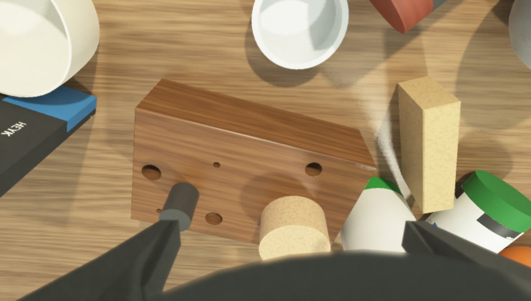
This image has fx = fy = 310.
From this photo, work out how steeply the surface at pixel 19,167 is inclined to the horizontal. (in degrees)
roughly 90°
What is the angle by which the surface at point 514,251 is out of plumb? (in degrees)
roughly 31°
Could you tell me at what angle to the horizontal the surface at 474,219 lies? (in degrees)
roughly 54°
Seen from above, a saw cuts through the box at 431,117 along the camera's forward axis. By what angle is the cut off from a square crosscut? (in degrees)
roughly 74°
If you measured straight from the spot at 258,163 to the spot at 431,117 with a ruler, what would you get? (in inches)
roughly 4 inches
